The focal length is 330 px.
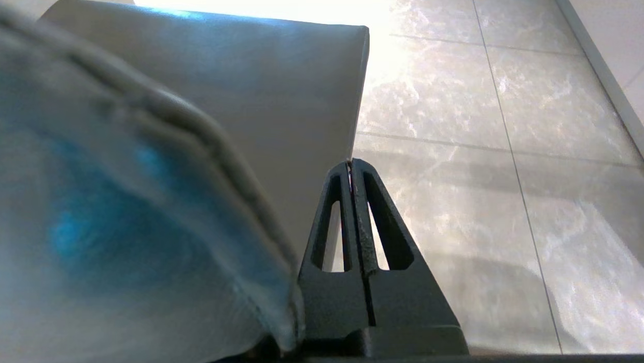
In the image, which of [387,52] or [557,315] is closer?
[557,315]

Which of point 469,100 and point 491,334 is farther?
point 469,100

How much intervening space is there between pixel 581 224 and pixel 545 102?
0.514 metres

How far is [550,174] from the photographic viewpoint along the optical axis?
1029 millimetres

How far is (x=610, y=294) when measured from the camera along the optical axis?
0.814 meters

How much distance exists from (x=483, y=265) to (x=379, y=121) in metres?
0.560

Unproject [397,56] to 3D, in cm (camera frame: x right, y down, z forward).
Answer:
(31.2, -51.1, 136.7)

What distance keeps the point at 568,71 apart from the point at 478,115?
500 mm

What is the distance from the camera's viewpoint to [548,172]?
3.392ft

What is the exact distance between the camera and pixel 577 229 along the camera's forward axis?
0.917 m

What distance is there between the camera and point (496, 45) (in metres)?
1.415

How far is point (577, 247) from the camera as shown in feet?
2.905

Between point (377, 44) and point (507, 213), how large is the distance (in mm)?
858

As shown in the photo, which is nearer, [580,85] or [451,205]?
[451,205]

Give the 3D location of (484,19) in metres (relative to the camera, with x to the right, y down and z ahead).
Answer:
(0.750, -0.746, 1.529)

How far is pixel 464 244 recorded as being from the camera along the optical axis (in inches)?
35.06

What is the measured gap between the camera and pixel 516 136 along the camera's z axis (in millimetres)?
1119

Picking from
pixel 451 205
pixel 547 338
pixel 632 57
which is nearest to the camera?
pixel 547 338

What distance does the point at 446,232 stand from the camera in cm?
91.1

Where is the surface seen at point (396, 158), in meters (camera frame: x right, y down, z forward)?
(0.238, -0.072, 1.060)

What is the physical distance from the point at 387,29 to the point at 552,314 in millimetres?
1230

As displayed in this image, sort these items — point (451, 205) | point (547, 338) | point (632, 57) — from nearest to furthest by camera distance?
point (547, 338) → point (451, 205) → point (632, 57)

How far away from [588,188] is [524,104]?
1.234 feet
